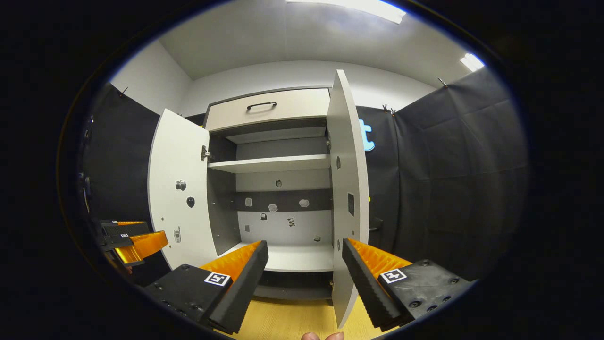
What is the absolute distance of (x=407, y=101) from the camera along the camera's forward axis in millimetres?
1251

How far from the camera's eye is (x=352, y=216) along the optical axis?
0.760ft

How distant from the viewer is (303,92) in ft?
1.542

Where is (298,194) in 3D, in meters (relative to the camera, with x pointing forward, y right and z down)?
(0.701, -0.019, 0.112)

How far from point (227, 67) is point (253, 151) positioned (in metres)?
1.856

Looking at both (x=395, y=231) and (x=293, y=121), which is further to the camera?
(x=395, y=231)

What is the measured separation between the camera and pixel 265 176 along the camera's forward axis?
2.326 ft

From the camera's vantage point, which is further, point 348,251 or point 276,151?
point 276,151

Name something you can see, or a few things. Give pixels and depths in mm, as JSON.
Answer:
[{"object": "white shelf", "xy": [269, 164], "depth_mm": 500}]

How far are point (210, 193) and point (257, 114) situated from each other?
1.183ft

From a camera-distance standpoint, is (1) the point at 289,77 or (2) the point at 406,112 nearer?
(2) the point at 406,112

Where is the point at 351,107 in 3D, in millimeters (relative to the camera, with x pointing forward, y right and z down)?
(211, 77, -118)

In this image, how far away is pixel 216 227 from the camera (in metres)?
0.488

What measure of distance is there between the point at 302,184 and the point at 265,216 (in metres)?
0.250

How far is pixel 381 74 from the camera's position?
4.305 feet

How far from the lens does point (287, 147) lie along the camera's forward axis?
2.310ft

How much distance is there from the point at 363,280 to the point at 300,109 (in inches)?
19.74

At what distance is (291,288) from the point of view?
0.507 metres
